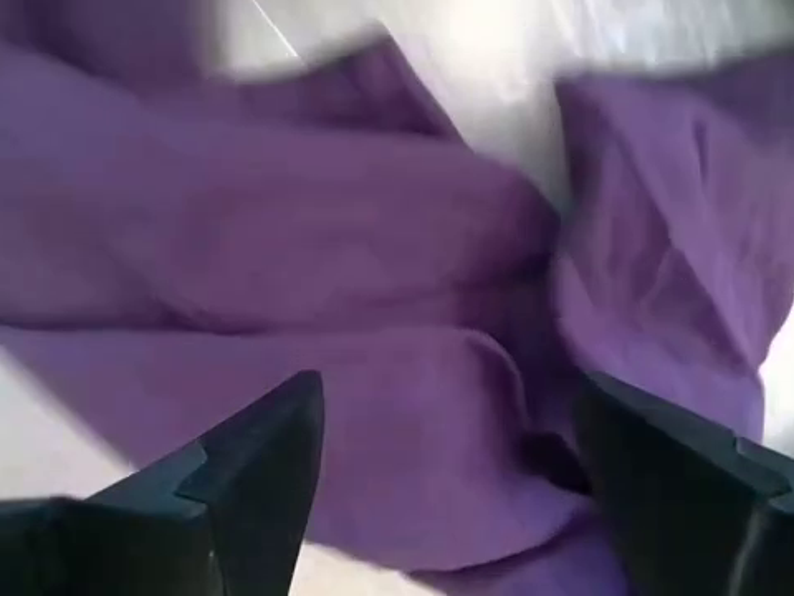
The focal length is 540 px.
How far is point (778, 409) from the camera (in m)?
0.204
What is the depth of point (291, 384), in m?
0.095
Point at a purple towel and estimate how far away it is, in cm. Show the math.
Pixel: (197, 234)
Edge pixels: (325, 543), (362, 51)
Span in the image = √((362 - 325)² + (543 - 51)²) = 493 px
Real span ≈ 14.7 cm
Distance from the camera = focal length × real span / span in the image = 540 × 14.7 / 493 = 16.1 cm
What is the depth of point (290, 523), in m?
0.083
